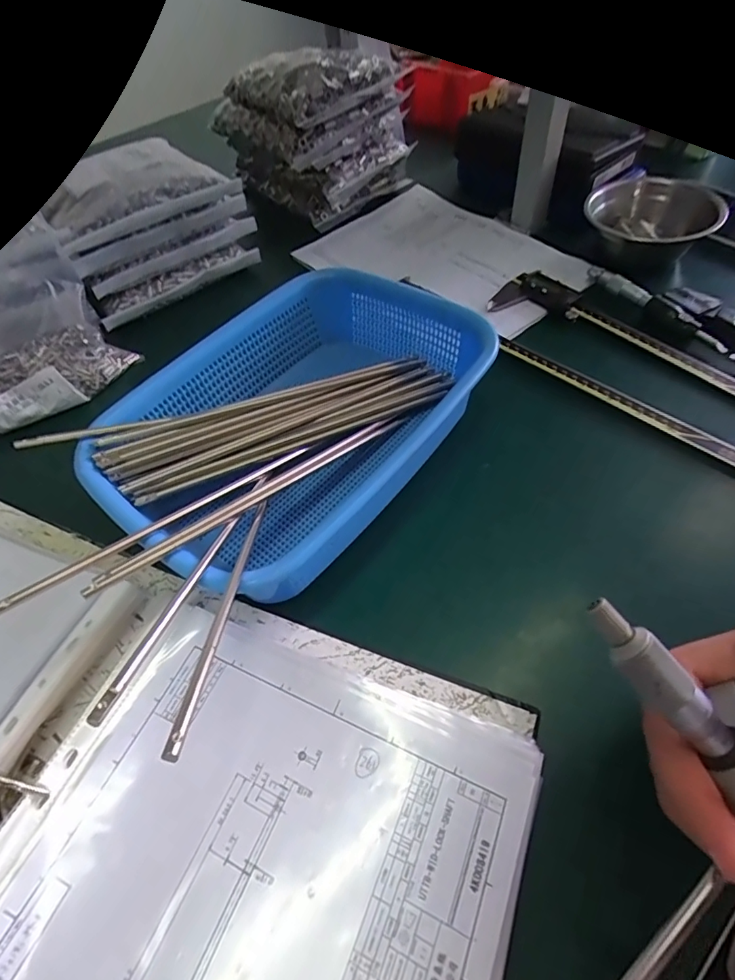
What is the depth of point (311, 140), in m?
0.54
